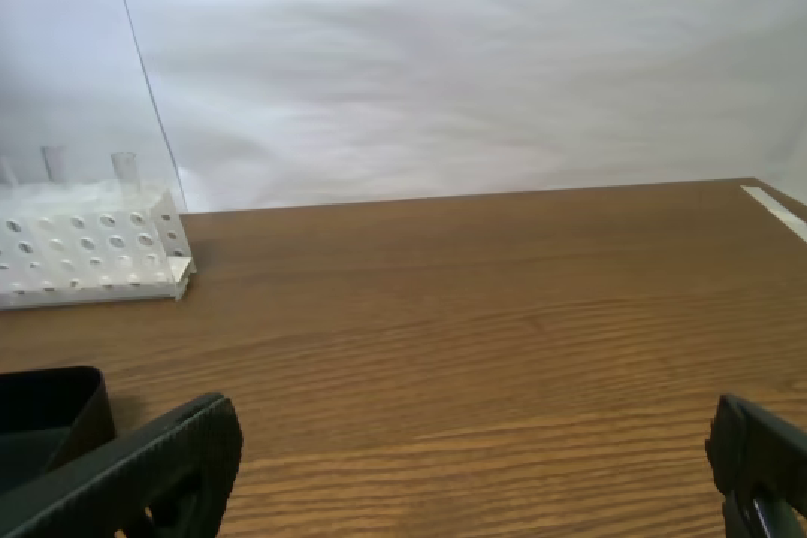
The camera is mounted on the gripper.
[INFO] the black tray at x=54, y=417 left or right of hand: left
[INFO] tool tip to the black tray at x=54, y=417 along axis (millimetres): 117
